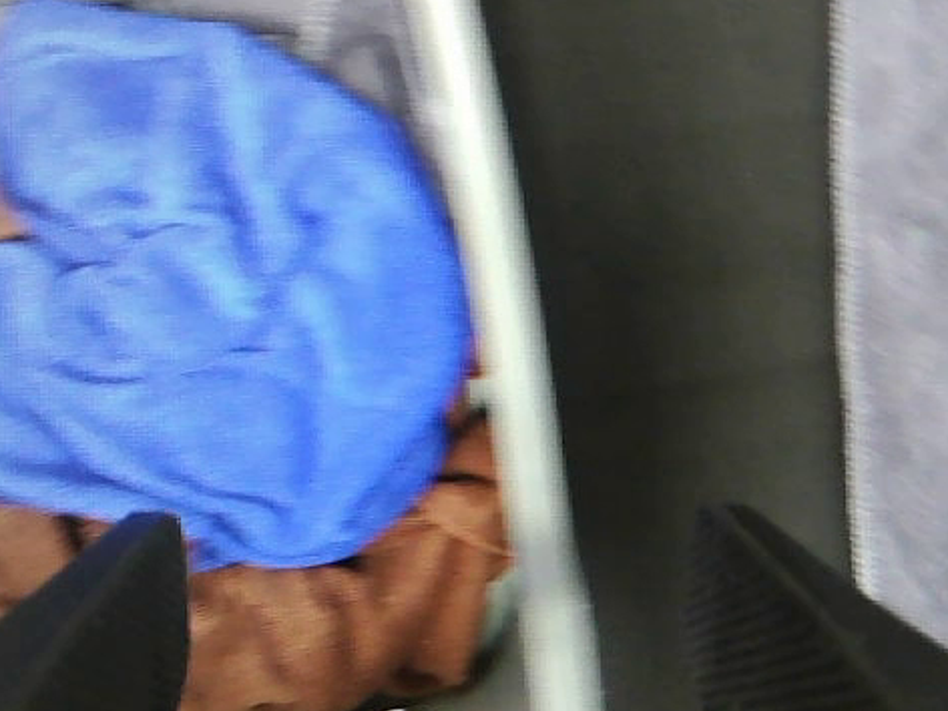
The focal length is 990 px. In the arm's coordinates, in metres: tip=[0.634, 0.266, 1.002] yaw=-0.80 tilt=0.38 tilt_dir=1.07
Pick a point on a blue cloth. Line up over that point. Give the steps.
Blue cloth: pixel (179, 304)
Where the gripper would land: (497, 405)
Offset right in the picture ≈ -0.104 m
Offset up in the picture ≈ 0.035 m
Picture right, in the arm's axes = (cos(yaw), sin(yaw)) = (cos(-0.80), sin(-0.80)) = (0.697, -0.717)
Picture up, in the arm's axes = (-sin(yaw), cos(yaw)) = (0.717, 0.697)
Move = offset right * picture right + offset up * picture up = -0.104 * (0.697, -0.717) + 0.035 * (0.717, 0.697) = (-0.047, 0.099) m
Goal = tip + move = (0.634, 0.266) + (-0.047, 0.099) = (0.587, 0.365) m
Length of the move = sqrt((-0.047)^2 + 0.099^2) = 0.110 m
Lined up to begin with (within 0.02 m)? 0.110 >= 0.02, so no
